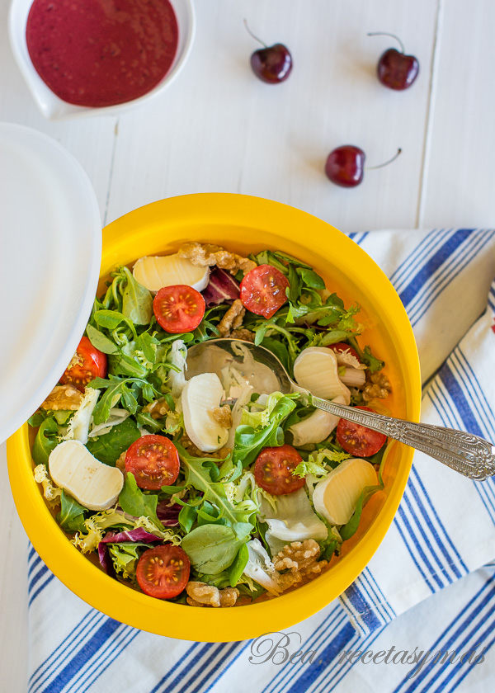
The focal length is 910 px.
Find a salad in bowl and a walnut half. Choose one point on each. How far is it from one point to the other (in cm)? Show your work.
Salad in bowl: at (210, 430), depth ≈ 50.3 cm
Walnut half: at (215, 257), depth ≈ 51.1 cm
Difference across the image ≈ 9.6 cm
Depth difference = 51.1 − 50.3 = 0.8 cm
Distance = √(difference across the image² + depth difference²) = √(9.6² + 0.8²) = 9.6 cm
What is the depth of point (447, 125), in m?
0.600
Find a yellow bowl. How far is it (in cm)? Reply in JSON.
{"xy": [384, 338], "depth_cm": 50.5}
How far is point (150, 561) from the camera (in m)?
0.483
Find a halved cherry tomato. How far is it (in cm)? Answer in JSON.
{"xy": [85, 365], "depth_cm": 49.9}
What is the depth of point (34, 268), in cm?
46.7
